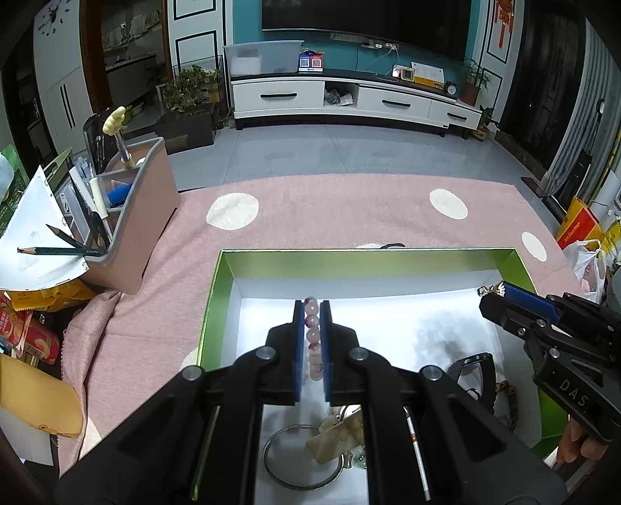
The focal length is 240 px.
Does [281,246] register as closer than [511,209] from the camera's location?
Yes

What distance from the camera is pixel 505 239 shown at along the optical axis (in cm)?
28.7

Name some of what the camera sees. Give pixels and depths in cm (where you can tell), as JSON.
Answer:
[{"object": "pink desk organizer", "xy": [131, 218], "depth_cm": 19.8}, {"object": "metal bangle", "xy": [303, 458]}, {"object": "pale pink bead bracelet", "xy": [312, 338]}, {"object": "green box", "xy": [522, 267]}, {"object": "yellow bag", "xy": [578, 229]}]

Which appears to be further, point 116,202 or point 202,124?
point 202,124

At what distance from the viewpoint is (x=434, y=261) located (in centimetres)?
18.0

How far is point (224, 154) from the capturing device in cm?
126.3

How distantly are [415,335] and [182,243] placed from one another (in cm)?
27.3

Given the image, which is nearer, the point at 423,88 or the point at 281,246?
the point at 281,246

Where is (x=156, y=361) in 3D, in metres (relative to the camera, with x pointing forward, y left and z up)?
(0.167, 0.142, -0.106)

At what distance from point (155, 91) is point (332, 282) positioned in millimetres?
3793

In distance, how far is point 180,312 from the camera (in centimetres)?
20.3

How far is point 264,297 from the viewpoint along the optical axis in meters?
0.212

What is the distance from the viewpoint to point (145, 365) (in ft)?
0.531

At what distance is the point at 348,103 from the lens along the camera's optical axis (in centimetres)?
145.2

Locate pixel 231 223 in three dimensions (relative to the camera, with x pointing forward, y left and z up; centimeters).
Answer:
(28.1, 9.7, 2.8)

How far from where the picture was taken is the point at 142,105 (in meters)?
2.143

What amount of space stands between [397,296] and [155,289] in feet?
0.830

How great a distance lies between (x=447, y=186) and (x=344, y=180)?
7.52 inches
